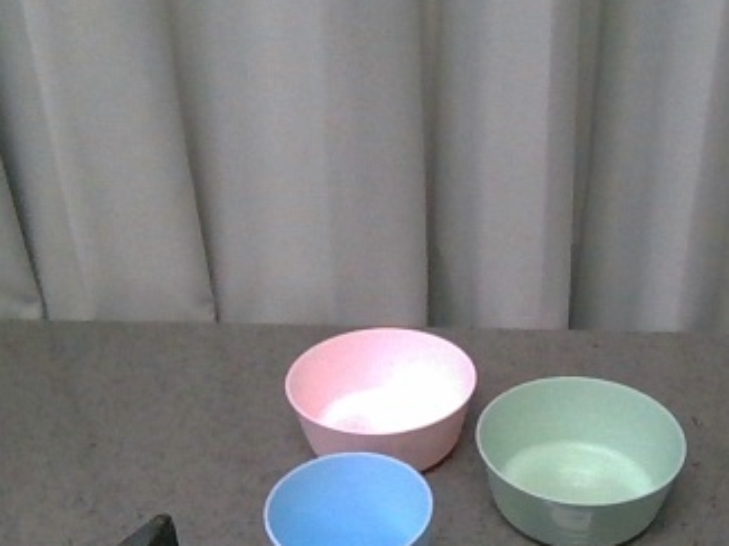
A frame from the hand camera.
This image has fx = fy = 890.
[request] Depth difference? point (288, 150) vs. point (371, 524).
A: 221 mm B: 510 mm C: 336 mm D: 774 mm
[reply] A: 221 mm
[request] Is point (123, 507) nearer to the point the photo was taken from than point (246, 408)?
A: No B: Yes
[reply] B: Yes
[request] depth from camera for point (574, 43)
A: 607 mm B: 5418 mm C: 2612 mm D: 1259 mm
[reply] A: 607 mm
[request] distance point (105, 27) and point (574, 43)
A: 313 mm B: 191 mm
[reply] A: 313 mm
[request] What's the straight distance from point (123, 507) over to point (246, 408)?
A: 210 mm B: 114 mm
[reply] B: 114 mm
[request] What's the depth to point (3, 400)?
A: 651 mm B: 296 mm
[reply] A: 651 mm
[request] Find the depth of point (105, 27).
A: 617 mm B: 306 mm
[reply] A: 617 mm
